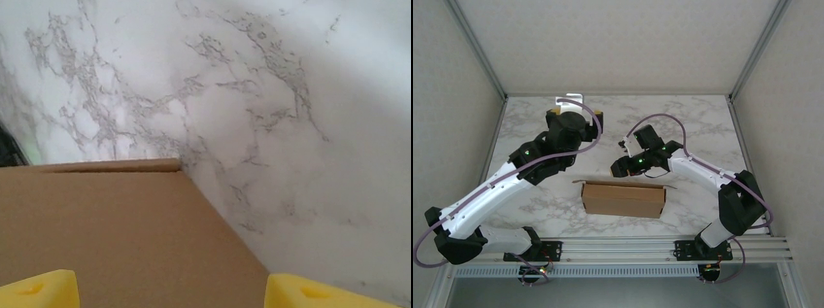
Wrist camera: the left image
Horizontally, the paper box located at (53, 227) is offset from the gripper to the left.
Looking down the gripper's axis, the fingertips are behind the paper box located at (53, 227) by 6.0cm.
